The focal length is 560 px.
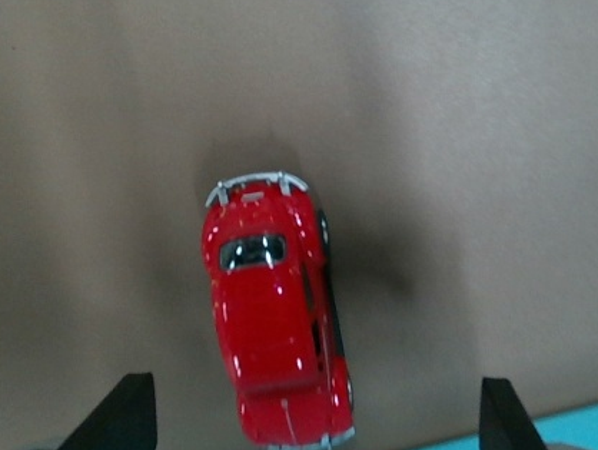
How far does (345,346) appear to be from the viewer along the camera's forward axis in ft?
0.78

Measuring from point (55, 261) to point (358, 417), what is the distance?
14.5 cm

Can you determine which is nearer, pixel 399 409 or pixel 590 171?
pixel 590 171

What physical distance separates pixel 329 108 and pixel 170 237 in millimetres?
84

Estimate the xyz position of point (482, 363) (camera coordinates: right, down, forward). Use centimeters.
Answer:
(7.8, 5.8, 23.1)

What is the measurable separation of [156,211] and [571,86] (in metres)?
0.17

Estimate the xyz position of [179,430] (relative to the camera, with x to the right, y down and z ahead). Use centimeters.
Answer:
(-5.2, 9.0, 25.6)

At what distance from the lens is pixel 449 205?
0.713 ft

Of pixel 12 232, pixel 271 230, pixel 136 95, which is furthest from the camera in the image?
pixel 12 232

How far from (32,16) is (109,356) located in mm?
142

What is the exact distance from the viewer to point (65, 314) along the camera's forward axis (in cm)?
25.0

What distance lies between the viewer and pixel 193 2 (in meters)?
0.21

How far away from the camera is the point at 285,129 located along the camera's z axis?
219mm

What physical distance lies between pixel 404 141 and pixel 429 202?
2.7 centimetres

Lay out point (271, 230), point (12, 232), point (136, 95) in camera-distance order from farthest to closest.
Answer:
point (12, 232) > point (136, 95) > point (271, 230)

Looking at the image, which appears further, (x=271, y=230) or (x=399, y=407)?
(x=399, y=407)

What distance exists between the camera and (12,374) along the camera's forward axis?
26.0cm

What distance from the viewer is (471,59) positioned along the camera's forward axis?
0.666 feet

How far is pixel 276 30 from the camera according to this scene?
210 millimetres

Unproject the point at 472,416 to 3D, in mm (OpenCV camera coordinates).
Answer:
(75, 82, 237)

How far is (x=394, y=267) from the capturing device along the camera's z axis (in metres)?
0.23

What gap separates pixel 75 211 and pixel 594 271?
0.21 metres

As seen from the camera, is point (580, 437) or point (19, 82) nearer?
point (580, 437)
